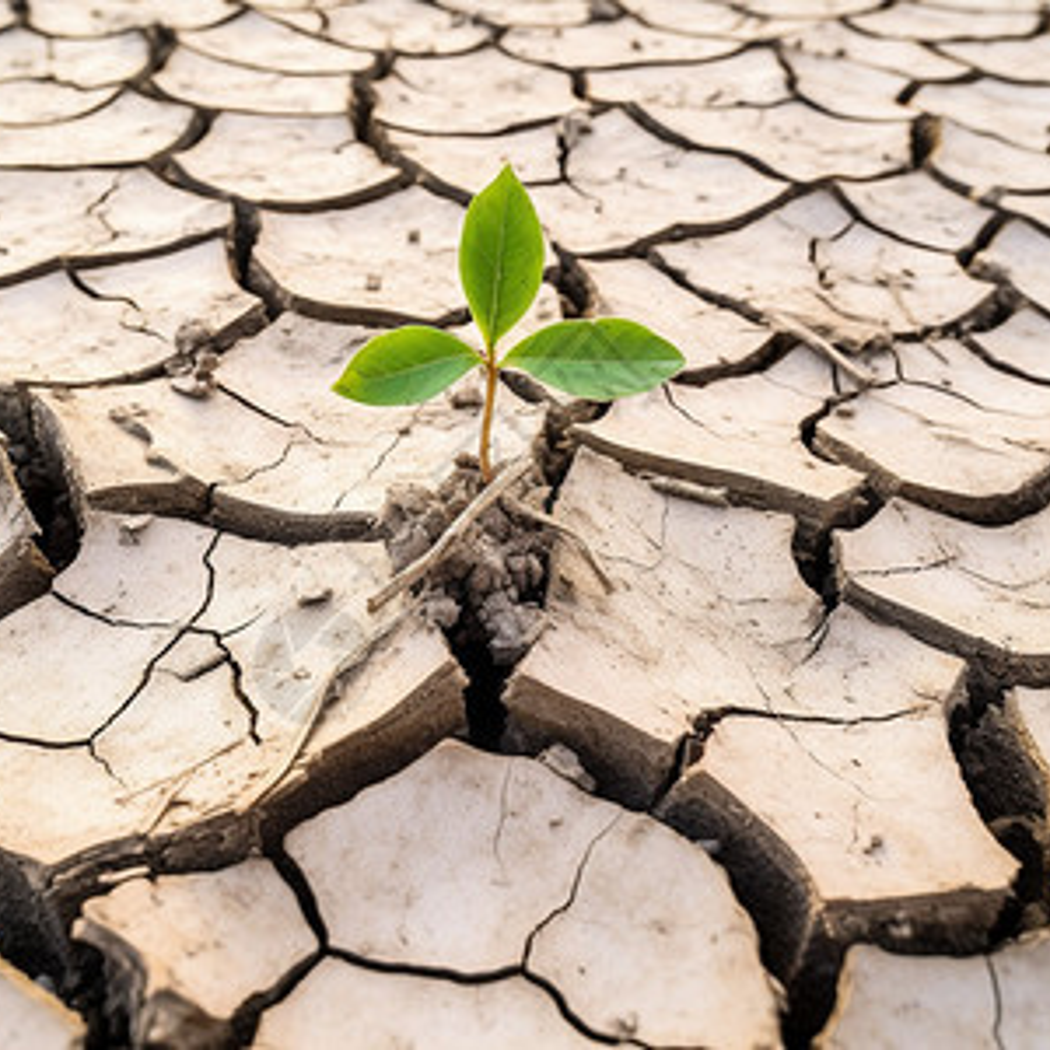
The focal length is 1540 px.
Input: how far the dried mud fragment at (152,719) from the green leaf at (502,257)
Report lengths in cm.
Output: 14.6
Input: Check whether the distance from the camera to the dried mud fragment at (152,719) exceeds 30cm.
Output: Yep.
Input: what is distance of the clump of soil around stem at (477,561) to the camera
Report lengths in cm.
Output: 40.4
